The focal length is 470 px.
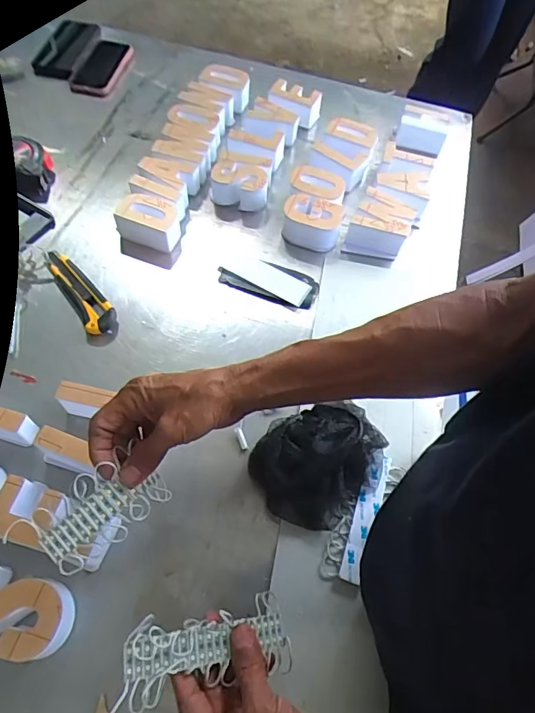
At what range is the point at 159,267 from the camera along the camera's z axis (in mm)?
660

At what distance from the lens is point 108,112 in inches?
32.59

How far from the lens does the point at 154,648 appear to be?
361 millimetres

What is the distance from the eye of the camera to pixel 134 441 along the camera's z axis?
1.346 ft

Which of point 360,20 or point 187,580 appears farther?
point 360,20

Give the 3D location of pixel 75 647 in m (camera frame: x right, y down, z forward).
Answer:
(-0.182, 0.277, 0.445)

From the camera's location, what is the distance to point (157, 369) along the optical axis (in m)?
0.602

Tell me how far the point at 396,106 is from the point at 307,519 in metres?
0.771

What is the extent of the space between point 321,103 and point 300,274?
0.352 m

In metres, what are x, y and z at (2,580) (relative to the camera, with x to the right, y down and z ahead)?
(-0.251, 0.212, 0.444)

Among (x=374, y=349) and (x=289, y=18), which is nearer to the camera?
(x=374, y=349)

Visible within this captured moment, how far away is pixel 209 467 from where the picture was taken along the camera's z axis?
1.736 feet

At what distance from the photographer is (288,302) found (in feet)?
2.117

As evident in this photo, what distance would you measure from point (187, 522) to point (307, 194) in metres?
0.481

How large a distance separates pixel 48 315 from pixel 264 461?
0.351 m

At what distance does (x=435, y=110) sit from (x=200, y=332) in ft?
2.001

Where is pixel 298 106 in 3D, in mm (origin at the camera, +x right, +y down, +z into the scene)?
(53, -421, 789)

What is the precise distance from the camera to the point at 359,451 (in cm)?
51.7

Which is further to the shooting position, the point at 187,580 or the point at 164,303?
the point at 164,303

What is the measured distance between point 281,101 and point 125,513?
699mm

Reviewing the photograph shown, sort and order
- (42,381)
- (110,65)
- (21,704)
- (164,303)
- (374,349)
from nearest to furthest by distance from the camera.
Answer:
(374,349) → (21,704) → (42,381) → (164,303) → (110,65)

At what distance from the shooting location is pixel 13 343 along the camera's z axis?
58.5 centimetres

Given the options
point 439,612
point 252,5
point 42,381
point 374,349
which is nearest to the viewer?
point 439,612
